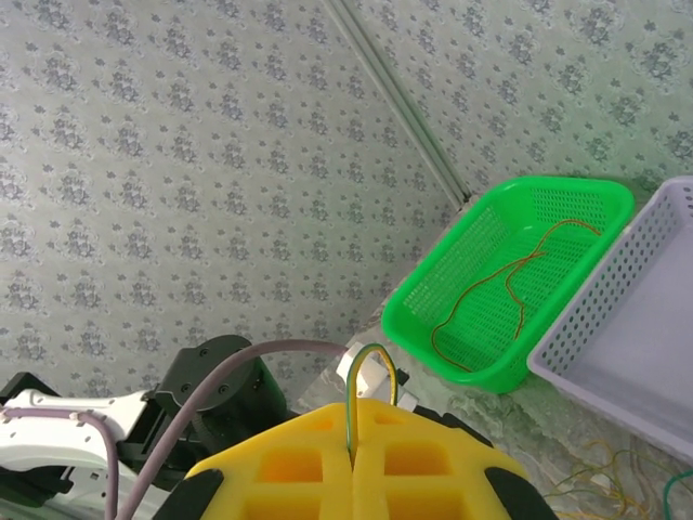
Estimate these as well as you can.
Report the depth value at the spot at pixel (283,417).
About 28.6 centimetres

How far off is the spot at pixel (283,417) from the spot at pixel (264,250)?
About 58.0 centimetres

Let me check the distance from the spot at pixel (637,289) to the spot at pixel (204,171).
About 70.8 centimetres

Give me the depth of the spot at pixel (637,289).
About 57.2 centimetres

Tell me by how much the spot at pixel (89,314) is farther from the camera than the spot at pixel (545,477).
About 22.4 centimetres

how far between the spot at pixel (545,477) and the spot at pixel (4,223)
About 82.4 centimetres

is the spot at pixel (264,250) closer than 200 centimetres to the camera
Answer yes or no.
Yes

